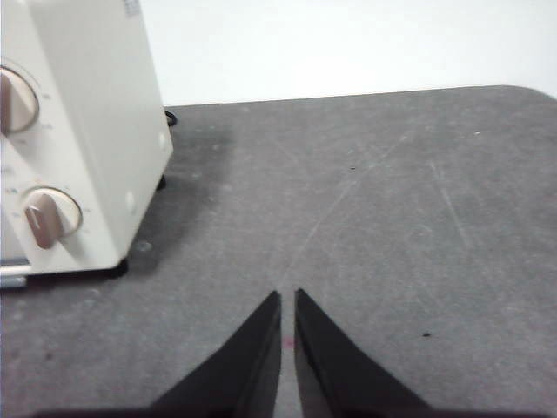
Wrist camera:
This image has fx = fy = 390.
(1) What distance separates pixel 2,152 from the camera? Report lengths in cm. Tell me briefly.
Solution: Looking through the camera, pixel 2,152 is about 23.5 cm away.
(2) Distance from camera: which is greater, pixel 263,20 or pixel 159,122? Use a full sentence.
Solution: In terms of distance to the camera, between pixel 263,20 and pixel 159,122 the larger belongs to pixel 263,20.
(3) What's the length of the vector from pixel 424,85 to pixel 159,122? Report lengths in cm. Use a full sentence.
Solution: The actual distance between pixel 424,85 and pixel 159,122 is close to 49.5 cm.
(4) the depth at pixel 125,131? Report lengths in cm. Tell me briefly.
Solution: Pixel 125,131 is at a depth of 30.9 cm.
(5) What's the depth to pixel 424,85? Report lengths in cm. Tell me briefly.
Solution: Pixel 424,85 sits 70.0 cm from the camera.
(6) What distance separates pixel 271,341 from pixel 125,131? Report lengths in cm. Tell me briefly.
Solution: Pixel 271,341 and pixel 125,131 are 26.7 cm apart.
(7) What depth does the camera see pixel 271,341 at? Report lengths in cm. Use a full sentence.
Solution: Judging by eye, pixel 271,341 is 9.0 cm from the camera.
